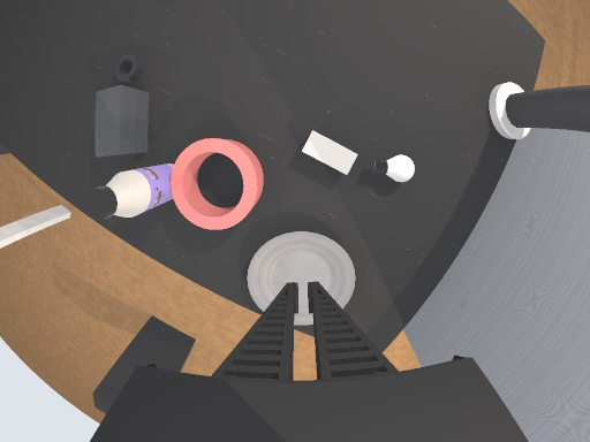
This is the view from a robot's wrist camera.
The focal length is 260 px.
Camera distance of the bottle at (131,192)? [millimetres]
Close to 219 mm.
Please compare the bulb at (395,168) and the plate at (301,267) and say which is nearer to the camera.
The bulb is closest.
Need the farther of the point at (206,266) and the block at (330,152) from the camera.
Looks like the point at (206,266).
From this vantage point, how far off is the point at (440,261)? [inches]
Around 14.0 in.
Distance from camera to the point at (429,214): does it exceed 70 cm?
nope
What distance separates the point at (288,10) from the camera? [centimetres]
Close to 26.5 cm.
